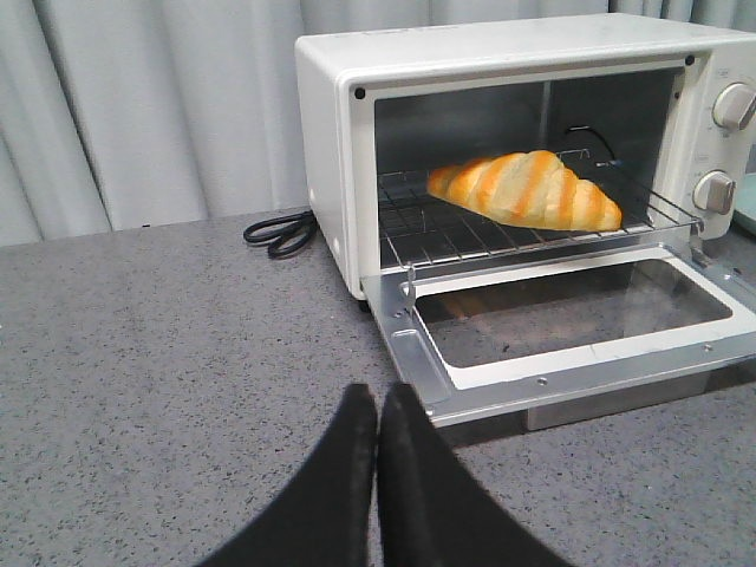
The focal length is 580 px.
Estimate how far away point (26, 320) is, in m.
0.507
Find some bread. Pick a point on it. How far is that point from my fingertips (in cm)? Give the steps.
Where the fingertips would meet: pixel (376, 425), depth ≈ 11.6 cm
Bread: pixel (517, 189), depth ≈ 44.0 cm
Forward = object depth - fingertip depth = 44.0 - 11.6 = 32.4 cm
Right of the fingertips ≈ 10.5 cm
Down from the fingertips ≈ -8.6 cm
Total distance = √(forward² + right² + down²) = √(32.4² + 10.5² + (-8.6)²) = 35.1 cm
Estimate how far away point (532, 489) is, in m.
0.333
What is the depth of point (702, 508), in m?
0.318
